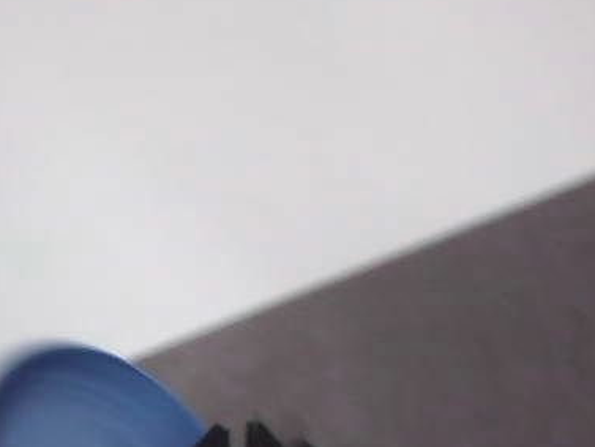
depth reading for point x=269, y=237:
77.4 cm
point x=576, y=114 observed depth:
71.5 cm
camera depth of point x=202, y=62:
72.1 cm
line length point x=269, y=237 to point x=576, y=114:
32.2 cm
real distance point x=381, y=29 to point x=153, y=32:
22.1 cm
